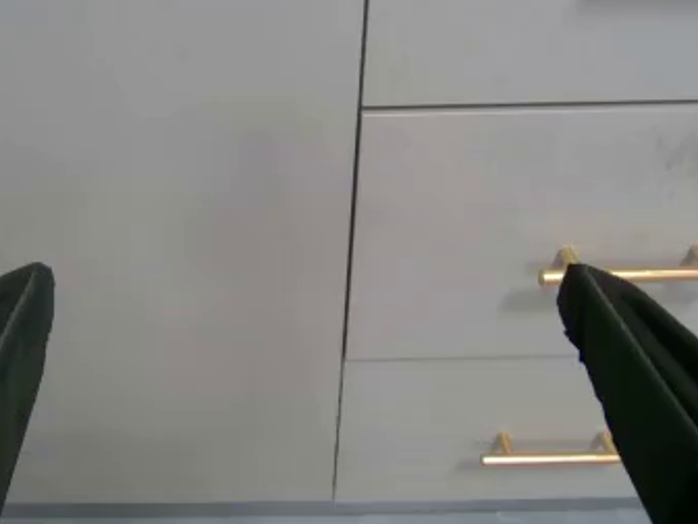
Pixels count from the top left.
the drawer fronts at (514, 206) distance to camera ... 56.4 cm
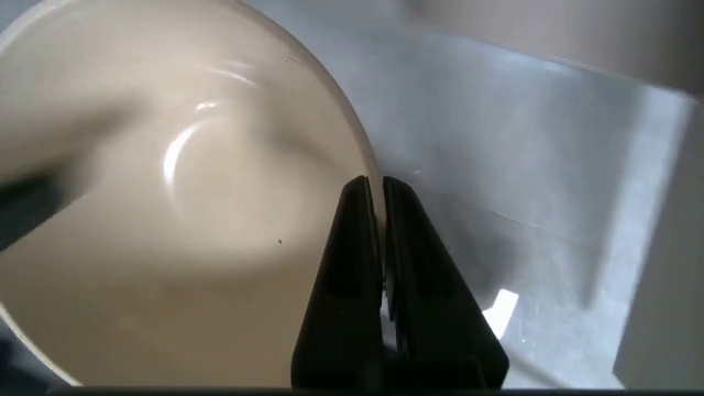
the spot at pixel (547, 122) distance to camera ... 62.0 cm
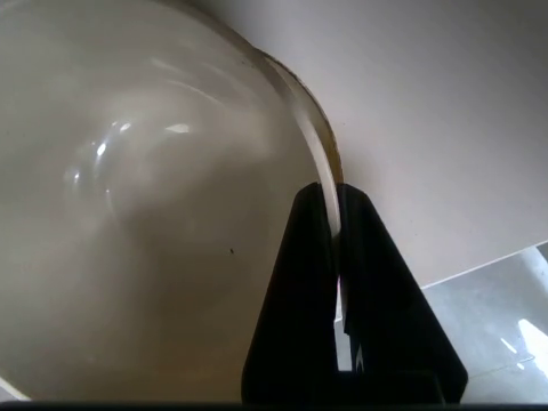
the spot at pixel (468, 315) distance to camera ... 55.0 cm
